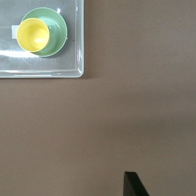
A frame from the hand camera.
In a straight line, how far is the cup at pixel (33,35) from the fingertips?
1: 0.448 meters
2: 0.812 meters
1
